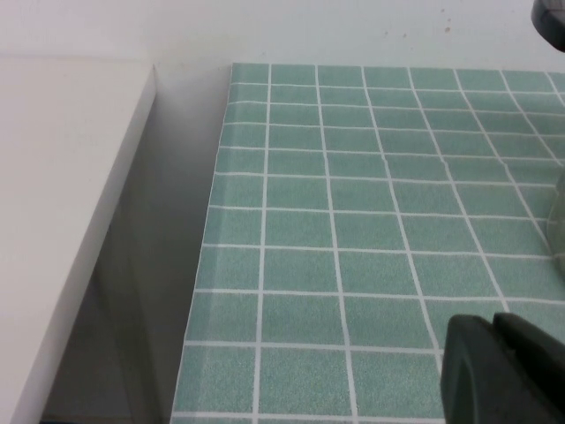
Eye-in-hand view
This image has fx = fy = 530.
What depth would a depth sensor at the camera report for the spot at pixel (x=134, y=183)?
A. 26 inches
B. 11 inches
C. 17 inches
A. 26 inches
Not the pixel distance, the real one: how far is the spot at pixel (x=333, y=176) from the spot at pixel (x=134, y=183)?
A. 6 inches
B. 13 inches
B. 13 inches
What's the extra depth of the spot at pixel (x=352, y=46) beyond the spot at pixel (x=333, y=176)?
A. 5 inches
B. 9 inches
A. 5 inches
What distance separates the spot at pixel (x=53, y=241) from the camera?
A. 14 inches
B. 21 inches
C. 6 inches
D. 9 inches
A. 14 inches
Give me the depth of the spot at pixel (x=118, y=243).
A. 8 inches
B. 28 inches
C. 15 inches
B. 28 inches
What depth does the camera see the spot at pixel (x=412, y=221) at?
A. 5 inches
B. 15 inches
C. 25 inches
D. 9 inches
B. 15 inches
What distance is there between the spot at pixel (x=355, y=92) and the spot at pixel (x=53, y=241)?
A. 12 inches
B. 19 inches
A. 12 inches
